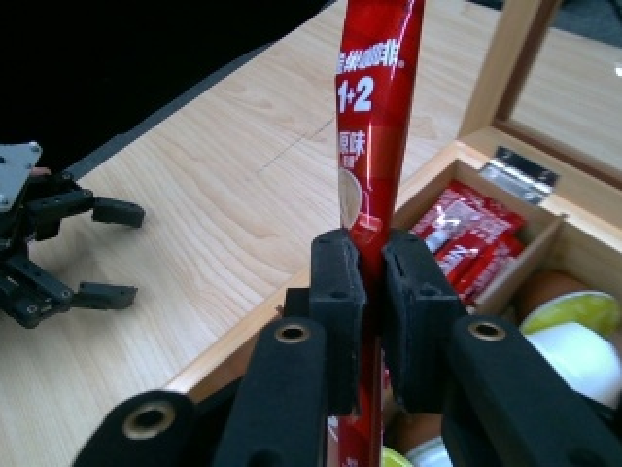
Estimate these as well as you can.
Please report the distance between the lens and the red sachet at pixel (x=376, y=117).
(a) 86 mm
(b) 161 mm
(a)
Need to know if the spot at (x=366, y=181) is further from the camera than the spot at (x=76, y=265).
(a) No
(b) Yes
(a)
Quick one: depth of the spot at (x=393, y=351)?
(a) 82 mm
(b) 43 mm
(a)
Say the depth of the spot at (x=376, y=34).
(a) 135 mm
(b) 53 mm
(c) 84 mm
(c)
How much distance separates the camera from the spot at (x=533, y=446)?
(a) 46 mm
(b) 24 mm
(a)
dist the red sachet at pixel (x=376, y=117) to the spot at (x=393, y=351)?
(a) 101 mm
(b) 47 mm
(b)
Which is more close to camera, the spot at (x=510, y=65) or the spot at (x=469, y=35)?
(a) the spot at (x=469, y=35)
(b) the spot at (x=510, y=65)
(b)
